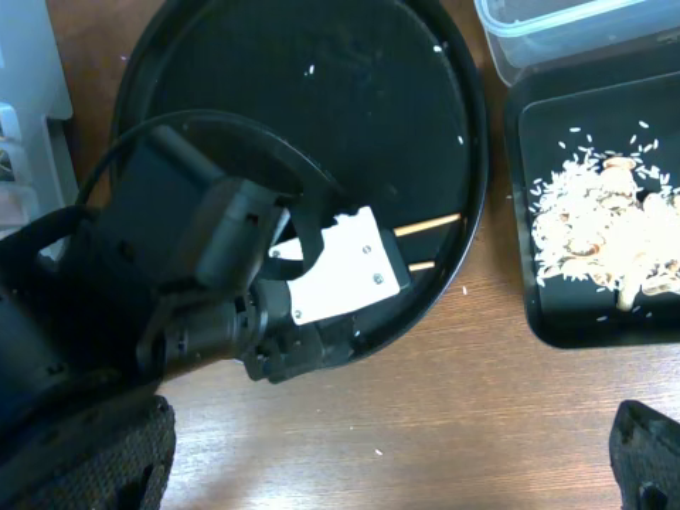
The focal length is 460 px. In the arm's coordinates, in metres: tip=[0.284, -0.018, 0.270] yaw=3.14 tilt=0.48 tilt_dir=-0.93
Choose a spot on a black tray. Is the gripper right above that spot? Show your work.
Black tray: at (656, 87)
Where the gripper would land: (497, 282)
Offset right in the picture ≈ 0.107 m
Offset up in the picture ≈ 0.141 m
Picture right, in the arm's axes = (cos(yaw), sin(yaw)) = (cos(3.14), sin(3.14)) = (-1.000, 0.002)
Picture up, in the arm's axes = (-sin(yaw), cos(yaw)) = (-0.002, -1.000)
Move = offset right * picture right + offset up * picture up = 0.107 * (-1.000, 0.002) + 0.141 * (-0.002, -1.000) = (-0.107, -0.141) m
New position = tip + move = (0.284, -0.018) + (-0.107, -0.141) = (0.177, -0.159) m
Distance to move = sqrt((-0.107)^2 + (-0.141)^2) = 0.177 m
Lined up (within 0.02 m)? 0.177 >= 0.02, so no
